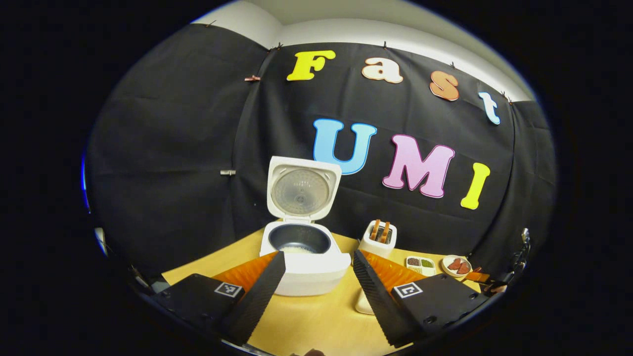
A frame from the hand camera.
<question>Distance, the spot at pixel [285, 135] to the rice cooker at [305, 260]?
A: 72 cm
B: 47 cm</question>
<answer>A</answer>
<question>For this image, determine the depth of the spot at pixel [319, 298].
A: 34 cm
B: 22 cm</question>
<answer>A</answer>
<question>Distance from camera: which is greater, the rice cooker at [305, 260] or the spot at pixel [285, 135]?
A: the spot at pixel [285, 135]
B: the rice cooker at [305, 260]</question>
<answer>A</answer>
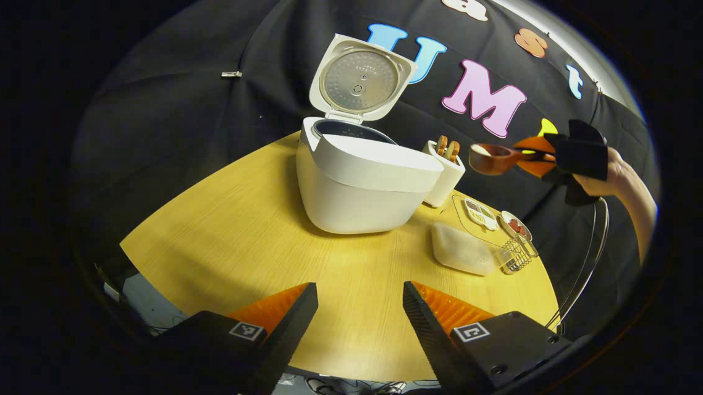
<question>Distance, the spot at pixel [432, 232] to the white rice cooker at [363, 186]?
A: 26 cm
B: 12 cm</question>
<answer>A</answer>
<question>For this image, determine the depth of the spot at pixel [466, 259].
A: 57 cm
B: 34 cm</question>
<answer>B</answer>
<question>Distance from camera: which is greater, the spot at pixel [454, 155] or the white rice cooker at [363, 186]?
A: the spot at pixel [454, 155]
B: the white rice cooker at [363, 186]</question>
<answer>A</answer>
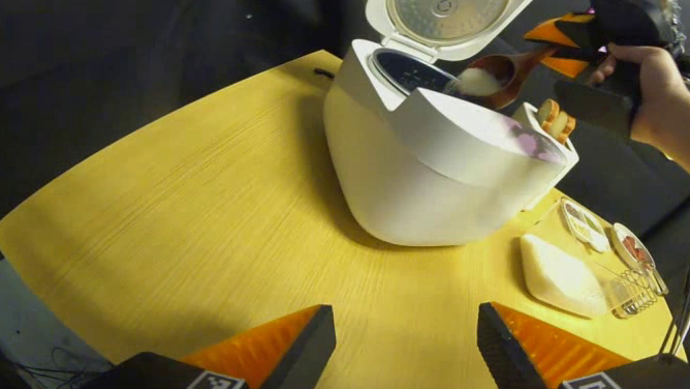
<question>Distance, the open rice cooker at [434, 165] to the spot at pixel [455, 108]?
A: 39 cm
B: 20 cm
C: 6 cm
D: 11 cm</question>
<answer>C</answer>
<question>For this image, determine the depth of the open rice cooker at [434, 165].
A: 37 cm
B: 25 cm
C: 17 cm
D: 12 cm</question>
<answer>B</answer>
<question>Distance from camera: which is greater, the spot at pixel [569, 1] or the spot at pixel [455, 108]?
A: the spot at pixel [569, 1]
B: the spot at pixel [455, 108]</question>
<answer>A</answer>
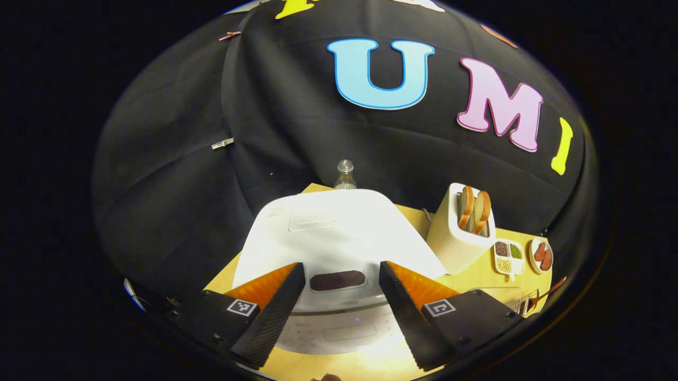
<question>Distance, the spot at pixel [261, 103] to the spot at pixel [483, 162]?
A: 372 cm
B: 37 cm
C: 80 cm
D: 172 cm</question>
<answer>C</answer>
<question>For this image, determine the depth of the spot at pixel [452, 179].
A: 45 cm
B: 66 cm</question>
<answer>A</answer>
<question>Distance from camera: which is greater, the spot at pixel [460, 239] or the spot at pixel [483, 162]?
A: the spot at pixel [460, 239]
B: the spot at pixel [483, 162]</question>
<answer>B</answer>
